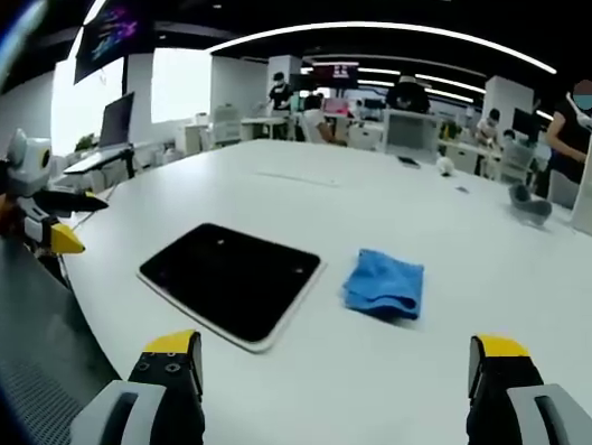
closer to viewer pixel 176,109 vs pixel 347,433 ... Pixel 347,433
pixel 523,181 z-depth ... 177.9cm
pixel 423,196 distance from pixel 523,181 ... 264.3cm
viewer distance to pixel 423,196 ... 55.2cm
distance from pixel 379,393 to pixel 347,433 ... 4.5cm
